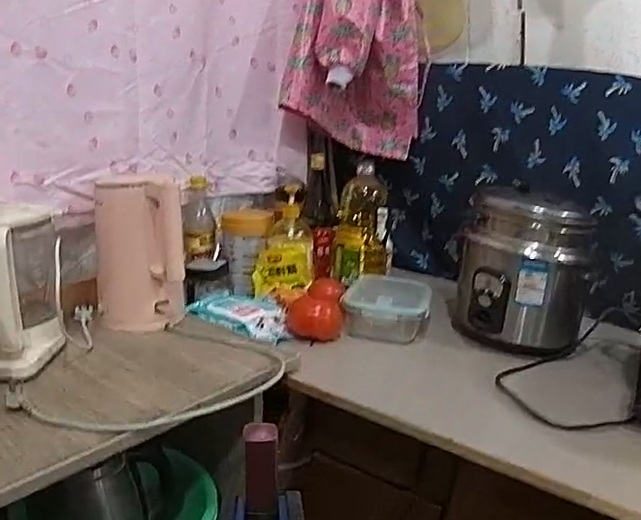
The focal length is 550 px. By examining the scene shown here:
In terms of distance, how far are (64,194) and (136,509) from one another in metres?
0.528

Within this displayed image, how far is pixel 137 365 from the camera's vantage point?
0.733 meters

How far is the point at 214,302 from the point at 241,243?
0.457 ft

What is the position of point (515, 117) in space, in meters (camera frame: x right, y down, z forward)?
(0.416, -0.317, 1.108)

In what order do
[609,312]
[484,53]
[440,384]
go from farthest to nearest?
[484,53], [609,312], [440,384]

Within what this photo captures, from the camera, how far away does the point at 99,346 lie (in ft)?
2.571

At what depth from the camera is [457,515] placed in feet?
2.464

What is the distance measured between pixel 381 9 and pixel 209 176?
1.731 feet

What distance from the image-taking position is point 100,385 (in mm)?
666

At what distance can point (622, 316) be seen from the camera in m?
1.063

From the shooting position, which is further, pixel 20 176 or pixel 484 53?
pixel 484 53

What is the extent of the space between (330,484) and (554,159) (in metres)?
0.792

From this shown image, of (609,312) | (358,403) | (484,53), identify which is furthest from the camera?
(484,53)

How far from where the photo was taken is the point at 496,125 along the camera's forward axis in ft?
3.742

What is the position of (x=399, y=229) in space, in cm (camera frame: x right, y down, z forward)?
(19.7, -7.9, 138.8)

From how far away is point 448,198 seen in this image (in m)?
1.270

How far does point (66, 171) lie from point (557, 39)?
105.6 centimetres

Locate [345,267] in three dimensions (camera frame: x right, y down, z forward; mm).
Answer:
(50, 15, 1127)

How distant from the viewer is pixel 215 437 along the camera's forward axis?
86.5 cm

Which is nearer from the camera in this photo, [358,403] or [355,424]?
[358,403]

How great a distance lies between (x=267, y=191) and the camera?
1.203 meters

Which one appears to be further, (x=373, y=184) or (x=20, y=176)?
(x=373, y=184)

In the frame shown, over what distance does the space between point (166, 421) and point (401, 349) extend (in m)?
0.450
